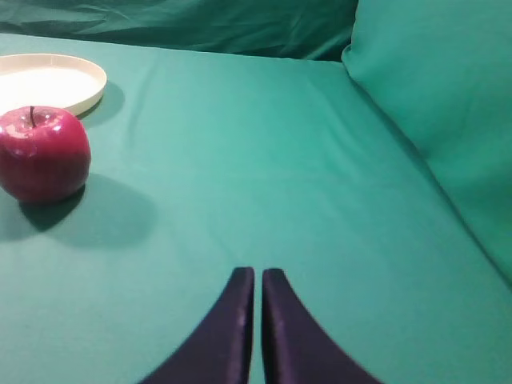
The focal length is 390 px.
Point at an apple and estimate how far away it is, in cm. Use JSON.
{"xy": [42, 154], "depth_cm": 29.7}
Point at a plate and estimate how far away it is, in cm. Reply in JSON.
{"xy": [49, 80], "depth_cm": 52.0}
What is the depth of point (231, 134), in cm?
45.5
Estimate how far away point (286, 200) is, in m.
0.368
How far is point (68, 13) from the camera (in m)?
0.669
